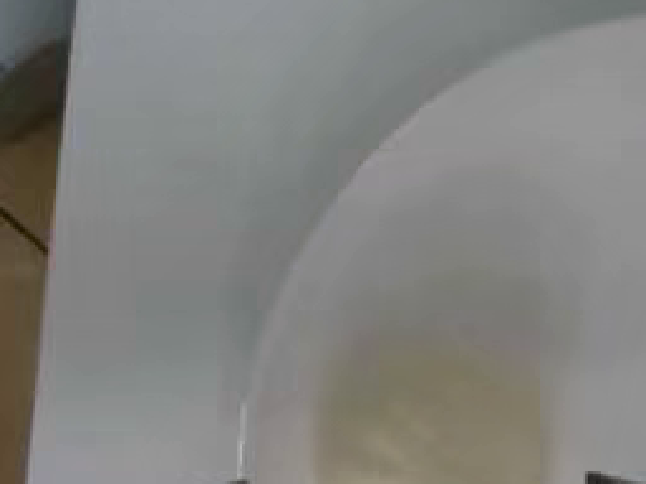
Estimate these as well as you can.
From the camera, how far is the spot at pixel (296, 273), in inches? Along the camera's viewing axis, the spot at pixel (296, 273) is 10.7 in out.
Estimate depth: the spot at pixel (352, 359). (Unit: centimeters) From the lens, the spot at pixel (352, 359) is about 28.7 cm away.
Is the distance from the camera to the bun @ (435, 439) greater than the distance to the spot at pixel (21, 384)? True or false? False.
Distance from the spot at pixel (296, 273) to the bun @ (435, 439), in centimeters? The real-world distance between the bun @ (435, 439) and the spot at pixel (296, 273) is approximately 8.0 cm.
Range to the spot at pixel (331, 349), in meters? The z-distance from the camera to the spot at pixel (331, 349) is 0.284 m.
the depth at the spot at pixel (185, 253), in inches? The camera is separated from the spot at pixel (185, 253) by 11.6 in.
